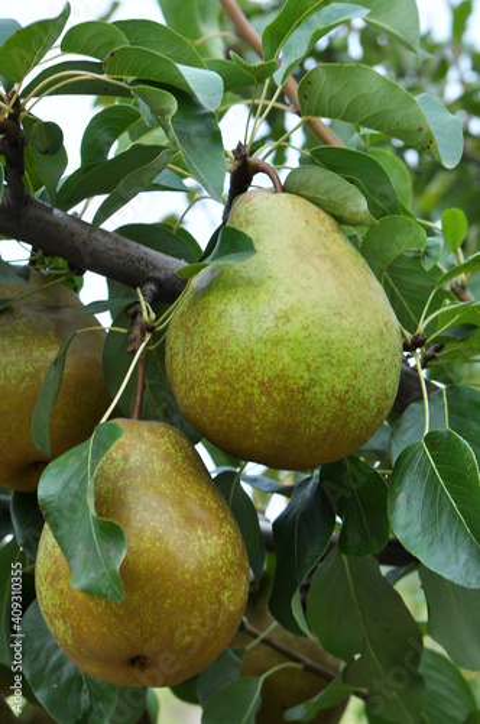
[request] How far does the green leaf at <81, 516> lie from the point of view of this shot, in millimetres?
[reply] I'd estimate 450 mm.
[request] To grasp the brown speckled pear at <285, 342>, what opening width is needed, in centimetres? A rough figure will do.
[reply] Around 9 cm across.
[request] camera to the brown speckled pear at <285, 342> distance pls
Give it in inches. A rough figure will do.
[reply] That's 19 in.
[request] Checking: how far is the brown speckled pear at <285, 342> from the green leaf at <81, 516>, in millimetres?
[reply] Estimated: 97 mm.
